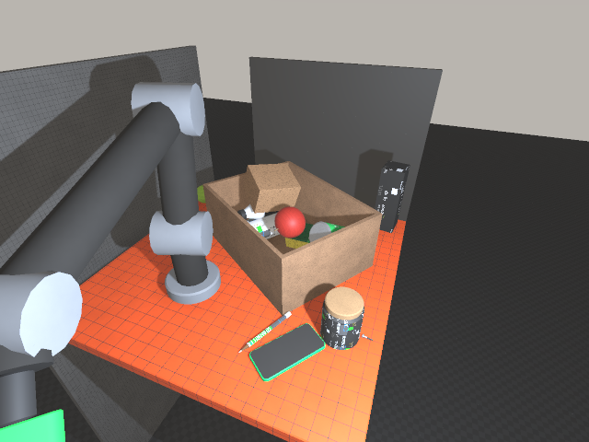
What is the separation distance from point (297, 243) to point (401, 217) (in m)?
0.79

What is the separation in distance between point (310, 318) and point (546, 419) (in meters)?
1.34

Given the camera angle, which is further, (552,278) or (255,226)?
(552,278)

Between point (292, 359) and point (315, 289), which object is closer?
point (292, 359)

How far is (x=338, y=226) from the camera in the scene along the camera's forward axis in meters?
0.79

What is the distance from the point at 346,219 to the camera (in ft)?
2.96

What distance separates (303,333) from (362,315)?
0.14m

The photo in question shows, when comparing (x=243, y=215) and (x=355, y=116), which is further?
(x=355, y=116)

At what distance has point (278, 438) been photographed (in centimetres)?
128.0

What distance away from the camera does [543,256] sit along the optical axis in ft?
7.41

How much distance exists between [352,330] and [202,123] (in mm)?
522

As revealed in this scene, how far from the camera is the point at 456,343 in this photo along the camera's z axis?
166.0cm

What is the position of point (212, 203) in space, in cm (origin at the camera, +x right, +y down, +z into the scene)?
(-23.1, -4.8, 90.3)

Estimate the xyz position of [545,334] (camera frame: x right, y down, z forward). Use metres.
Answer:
(1.330, 0.603, 1.710)

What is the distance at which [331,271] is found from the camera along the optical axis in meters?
0.78

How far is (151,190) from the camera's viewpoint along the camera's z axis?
998 mm

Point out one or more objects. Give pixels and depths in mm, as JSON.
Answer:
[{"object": "box", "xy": [391, 193], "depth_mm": 955}, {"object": "jar", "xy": [341, 318], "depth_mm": 615}, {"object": "pencil", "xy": [266, 331], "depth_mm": 694}]

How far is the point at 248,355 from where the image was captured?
0.66 m
